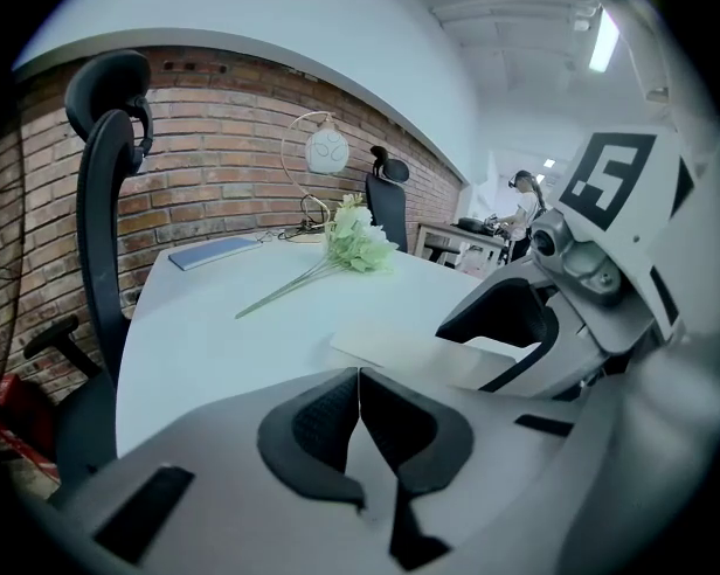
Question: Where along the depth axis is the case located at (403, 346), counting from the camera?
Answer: 6.0 inches.

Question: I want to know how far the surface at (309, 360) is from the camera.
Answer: 6.0 inches.

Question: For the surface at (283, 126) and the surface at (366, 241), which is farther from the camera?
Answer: The surface at (283, 126).

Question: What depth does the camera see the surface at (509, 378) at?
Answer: 3.0 inches.

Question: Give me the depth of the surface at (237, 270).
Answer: 11.7 inches.

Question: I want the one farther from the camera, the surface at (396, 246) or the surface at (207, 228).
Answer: The surface at (207, 228).

